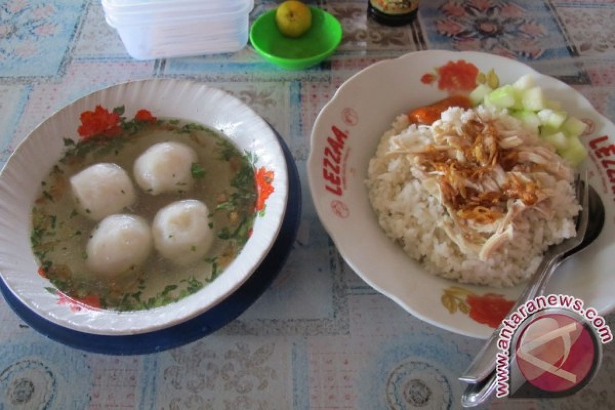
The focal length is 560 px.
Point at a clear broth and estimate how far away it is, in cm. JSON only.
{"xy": [156, 271], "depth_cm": 39.4}
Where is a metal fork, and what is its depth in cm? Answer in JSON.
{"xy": [534, 284], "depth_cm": 38.7}
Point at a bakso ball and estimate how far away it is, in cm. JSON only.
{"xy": [118, 245], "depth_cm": 39.0}
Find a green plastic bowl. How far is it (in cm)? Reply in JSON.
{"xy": [298, 46], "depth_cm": 57.3}
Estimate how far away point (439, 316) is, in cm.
35.8
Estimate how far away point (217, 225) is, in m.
0.410
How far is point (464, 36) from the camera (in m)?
0.594
